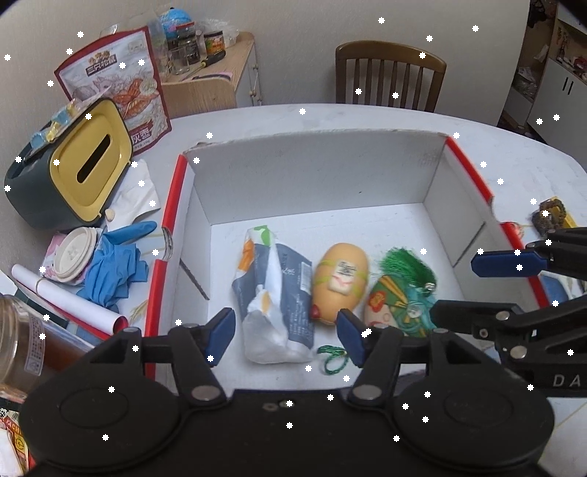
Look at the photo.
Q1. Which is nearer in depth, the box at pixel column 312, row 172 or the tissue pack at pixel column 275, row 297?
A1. Closer: the tissue pack

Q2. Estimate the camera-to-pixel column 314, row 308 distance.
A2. It's about 22 centimeters away.

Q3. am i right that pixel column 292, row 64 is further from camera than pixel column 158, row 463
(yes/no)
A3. Yes

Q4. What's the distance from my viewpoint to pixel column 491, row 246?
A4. It's 20 centimeters away.

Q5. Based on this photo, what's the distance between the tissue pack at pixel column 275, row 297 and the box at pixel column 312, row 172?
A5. About 14 centimeters apart.

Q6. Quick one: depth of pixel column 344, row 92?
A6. It's 91 centimeters away.

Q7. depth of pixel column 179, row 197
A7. About 21 centimeters from the camera.

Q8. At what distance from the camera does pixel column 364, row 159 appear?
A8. 26 centimeters, roughly.

